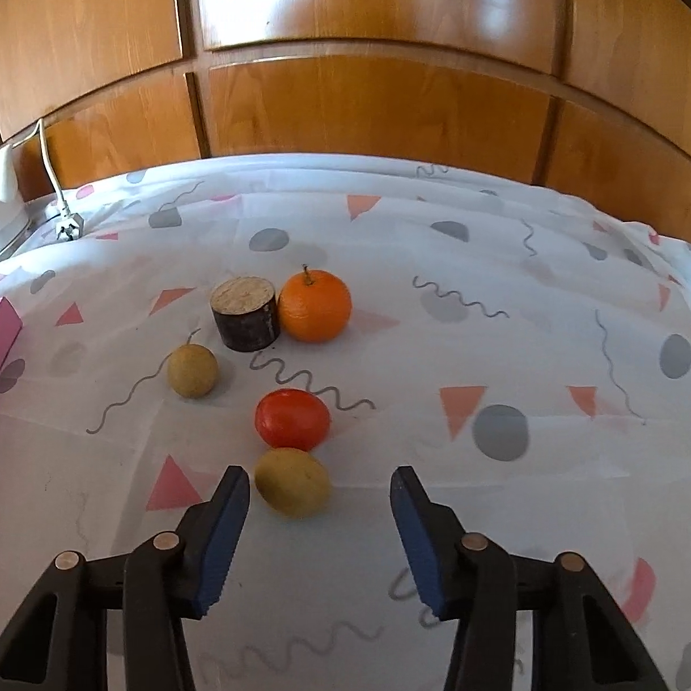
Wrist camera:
If you slide a card upward over the picture from the bottom, which of the yellow fruit near 293,489 or the small yellow-brown fruit near 193,371 disappears later?

the small yellow-brown fruit

If this image loads line by line from the bottom up, which of the red tomato near 293,419 or the dark cut cylinder near 245,314 appears on screen first?

the red tomato

Would the patterned cloth near 496,325 be cut away before the middle if you cropped the photo bit by bit from its right side?

yes

If this photo were rotated a quarter turn clockwise, would the orange near 315,305 end up below or above the small yellow-brown fruit near 193,371?

below

